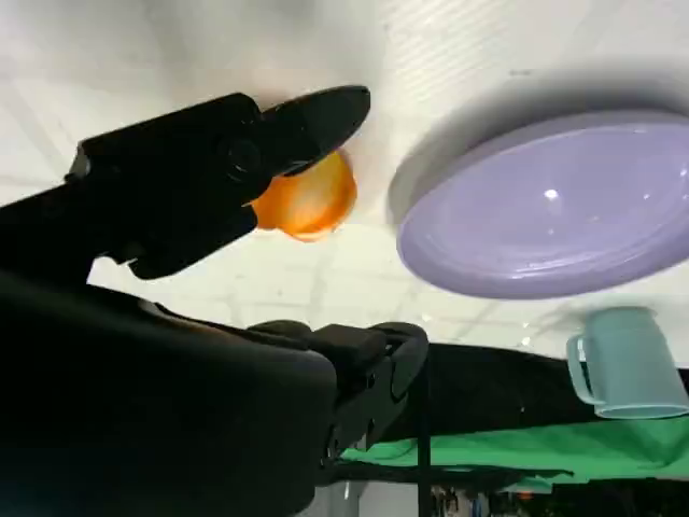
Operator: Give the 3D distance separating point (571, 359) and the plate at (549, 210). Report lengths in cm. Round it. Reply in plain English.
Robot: Approximately 21 centimetres.
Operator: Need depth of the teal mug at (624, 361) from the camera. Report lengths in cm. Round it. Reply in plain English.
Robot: I'd estimate 39 centimetres.
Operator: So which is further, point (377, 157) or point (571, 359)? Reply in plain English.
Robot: I think point (571, 359).
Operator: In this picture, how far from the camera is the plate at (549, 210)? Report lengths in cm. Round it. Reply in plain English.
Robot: 27 centimetres.
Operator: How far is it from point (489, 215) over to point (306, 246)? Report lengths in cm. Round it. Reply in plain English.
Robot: Roughly 14 centimetres in a straight line.
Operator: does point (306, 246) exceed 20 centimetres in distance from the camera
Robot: yes
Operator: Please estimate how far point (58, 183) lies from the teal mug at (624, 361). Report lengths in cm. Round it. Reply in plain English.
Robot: About 48 centimetres, straight-line.
